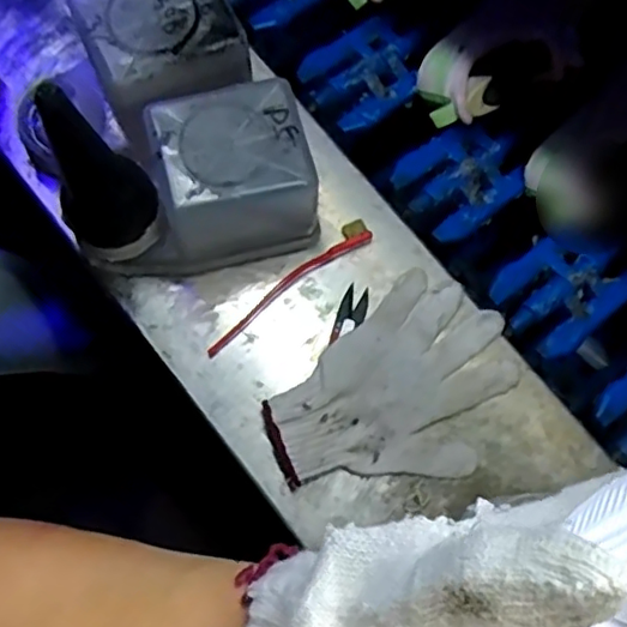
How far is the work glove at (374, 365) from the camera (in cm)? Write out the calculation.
Edge pixels: (276, 395), (502, 393)
Real size across the line of sight ≈ 17.8 cm
Size in the image = sqrt((502 - 276)^2 + (395 - 393)^2) = 226 px
Focal length ≈ 700 px
Distance = focal length * real size / size in the image = 700 * 17.8 / 226 = 55.1 cm
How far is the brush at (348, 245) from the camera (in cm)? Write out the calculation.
Edge pixels: (206, 350), (370, 231)
Real size across the line of sight ≈ 16.7 cm
Size in the image = sqrt((370 - 206)^2 + (350 - 231)^2) = 203 px
Distance = focal length * real size / size in the image = 700 * 16.7 / 203 = 57.6 cm
